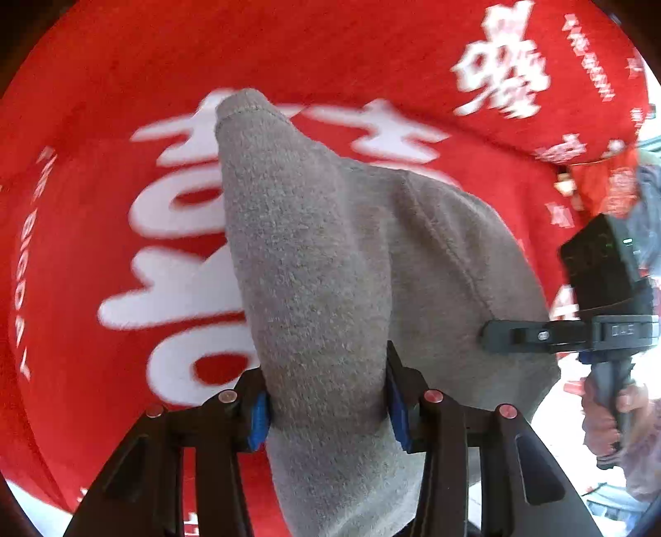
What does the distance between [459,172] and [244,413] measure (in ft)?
1.18

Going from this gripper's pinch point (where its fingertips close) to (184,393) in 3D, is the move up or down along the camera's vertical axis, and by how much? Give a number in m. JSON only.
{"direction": "down", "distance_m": 0.055}

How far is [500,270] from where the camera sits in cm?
14.6

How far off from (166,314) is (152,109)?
0.641 feet

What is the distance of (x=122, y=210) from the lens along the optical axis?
170 millimetres

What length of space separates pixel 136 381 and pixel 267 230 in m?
0.18

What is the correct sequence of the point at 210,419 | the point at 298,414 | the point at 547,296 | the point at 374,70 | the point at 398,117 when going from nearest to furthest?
the point at 210,419, the point at 298,414, the point at 374,70, the point at 398,117, the point at 547,296

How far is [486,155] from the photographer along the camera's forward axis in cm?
33.1

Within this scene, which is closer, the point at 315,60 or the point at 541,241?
the point at 315,60

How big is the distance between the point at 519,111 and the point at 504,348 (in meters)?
0.36

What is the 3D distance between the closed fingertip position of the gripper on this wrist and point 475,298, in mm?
92

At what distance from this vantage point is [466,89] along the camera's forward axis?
8.29 inches

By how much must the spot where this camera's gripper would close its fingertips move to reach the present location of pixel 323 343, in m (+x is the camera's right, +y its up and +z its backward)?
(-0.003, 0.012, 0.041)

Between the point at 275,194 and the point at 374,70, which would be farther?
the point at 374,70

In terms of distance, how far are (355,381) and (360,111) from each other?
287 millimetres

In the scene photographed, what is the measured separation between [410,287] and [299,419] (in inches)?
3.65

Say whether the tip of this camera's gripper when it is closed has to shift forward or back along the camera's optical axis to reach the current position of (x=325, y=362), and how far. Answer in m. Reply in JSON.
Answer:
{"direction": "back", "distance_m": 0.042}

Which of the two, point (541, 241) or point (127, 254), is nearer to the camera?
point (127, 254)

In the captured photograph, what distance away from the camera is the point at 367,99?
0.23 meters

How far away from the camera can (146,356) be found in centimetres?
16.0

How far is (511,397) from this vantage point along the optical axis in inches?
4.99

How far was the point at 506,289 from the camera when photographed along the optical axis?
0.14 m

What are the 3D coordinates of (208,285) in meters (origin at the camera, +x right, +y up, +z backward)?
(-0.097, -0.004, -0.184)

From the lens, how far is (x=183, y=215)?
0.18 m

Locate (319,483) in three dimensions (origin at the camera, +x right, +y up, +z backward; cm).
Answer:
(-0.5, -8.4, -8.1)

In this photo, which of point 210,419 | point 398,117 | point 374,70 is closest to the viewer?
point 210,419

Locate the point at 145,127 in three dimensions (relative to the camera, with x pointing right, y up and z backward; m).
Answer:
(-0.192, 0.158, -0.173)
